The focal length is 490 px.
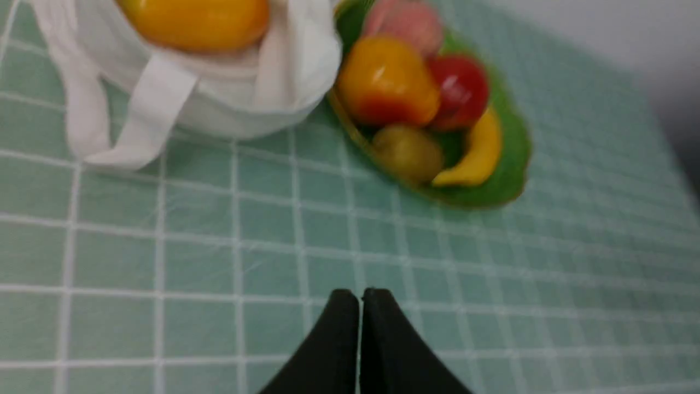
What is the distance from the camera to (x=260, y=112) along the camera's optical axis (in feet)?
0.91

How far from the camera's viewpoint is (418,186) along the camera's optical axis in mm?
415

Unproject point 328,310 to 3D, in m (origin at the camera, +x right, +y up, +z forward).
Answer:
(-0.005, -0.022, 0.101)

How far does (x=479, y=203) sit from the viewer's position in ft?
1.48

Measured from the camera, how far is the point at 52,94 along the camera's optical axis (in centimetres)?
30.6

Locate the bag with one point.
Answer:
[218, 93]

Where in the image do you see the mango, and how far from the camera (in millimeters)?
[197,21], 345 millimeters

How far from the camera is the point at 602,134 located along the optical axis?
783 mm

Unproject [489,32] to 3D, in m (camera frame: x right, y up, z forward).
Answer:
(0.195, 0.243, 0.706)

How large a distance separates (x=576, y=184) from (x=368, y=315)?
0.63 metres

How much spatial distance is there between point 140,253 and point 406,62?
247mm

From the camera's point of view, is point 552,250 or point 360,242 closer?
point 360,242

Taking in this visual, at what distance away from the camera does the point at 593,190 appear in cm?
68.1

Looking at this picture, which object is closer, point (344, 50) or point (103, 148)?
point (103, 148)

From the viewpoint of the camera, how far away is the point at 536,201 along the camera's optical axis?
0.58m

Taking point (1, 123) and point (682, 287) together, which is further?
point (682, 287)

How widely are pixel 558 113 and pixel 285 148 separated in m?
0.49

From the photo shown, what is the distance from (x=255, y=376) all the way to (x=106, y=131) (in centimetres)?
18.0

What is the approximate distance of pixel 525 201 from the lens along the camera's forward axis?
569 mm
